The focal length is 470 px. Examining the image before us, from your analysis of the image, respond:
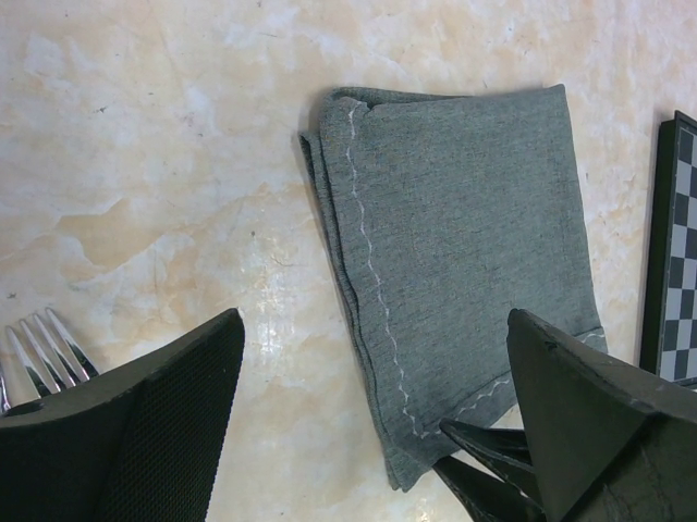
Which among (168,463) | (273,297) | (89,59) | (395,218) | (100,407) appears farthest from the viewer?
(395,218)

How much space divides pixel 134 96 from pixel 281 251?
0.348 feet

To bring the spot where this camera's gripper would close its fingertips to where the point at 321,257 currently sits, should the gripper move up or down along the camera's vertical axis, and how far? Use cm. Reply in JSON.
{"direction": "up", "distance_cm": 2.2}

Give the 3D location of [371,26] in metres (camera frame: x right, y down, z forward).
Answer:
(0.015, -0.148, 0.296)

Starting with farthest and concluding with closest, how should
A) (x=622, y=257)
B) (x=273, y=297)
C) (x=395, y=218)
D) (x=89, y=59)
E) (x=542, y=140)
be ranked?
1. (x=622, y=257)
2. (x=542, y=140)
3. (x=395, y=218)
4. (x=273, y=297)
5. (x=89, y=59)

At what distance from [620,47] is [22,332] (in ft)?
1.783

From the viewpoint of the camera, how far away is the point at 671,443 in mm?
64

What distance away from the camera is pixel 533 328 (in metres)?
0.123

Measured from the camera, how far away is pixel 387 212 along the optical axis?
11.87 inches

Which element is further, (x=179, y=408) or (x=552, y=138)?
(x=552, y=138)

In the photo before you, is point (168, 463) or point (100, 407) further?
point (168, 463)

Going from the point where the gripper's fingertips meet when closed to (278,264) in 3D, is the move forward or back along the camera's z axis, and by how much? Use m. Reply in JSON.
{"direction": "forward", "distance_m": 0.122}

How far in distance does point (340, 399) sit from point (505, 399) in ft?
0.516

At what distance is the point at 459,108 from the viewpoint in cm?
31.0

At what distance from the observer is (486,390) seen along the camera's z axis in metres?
0.366

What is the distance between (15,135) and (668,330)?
1.950 feet

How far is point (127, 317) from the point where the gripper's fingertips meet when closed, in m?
0.140

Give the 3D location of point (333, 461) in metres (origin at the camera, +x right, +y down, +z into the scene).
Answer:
(-0.009, 0.127, 0.298)

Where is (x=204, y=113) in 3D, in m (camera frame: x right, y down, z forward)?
(-0.073, -0.075, 0.244)

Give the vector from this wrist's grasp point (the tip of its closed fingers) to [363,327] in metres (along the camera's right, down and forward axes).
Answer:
(0.001, 0.023, 0.149)

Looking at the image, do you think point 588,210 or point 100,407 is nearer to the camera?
point 100,407

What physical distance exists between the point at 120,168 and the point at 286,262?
0.318 ft

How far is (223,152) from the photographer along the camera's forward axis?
250 millimetres

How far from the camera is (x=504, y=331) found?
375 millimetres

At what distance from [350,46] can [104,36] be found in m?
0.135

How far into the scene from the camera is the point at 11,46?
0.202m

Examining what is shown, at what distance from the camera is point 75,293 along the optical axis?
0.717ft
